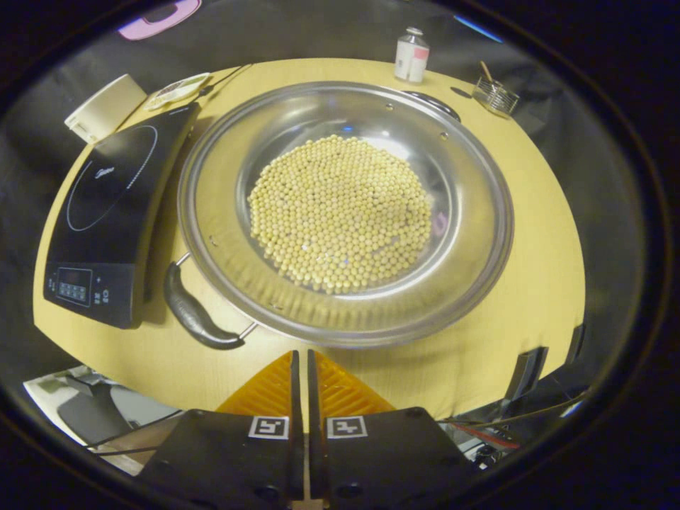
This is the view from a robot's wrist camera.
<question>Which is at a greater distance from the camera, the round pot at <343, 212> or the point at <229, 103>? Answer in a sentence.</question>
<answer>The point at <229, 103> is further away.</answer>
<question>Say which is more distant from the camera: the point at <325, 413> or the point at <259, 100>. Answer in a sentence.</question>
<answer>It's the point at <259, 100>.</answer>
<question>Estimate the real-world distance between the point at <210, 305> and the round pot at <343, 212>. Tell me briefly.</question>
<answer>Close to 17.2 cm.</answer>
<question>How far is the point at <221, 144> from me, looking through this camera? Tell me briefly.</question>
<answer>Somewhere near 18.2 cm.</answer>
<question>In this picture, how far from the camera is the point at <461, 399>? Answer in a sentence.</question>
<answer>It's 17.8 cm away.</answer>
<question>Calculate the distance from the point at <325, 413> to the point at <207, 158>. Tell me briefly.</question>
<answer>Approximately 24.0 cm.</answer>
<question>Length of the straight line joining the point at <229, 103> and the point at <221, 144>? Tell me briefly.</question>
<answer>~21.8 cm</answer>
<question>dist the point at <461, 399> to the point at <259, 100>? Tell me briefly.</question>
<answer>Roughly 43.9 cm in a straight line.</answer>
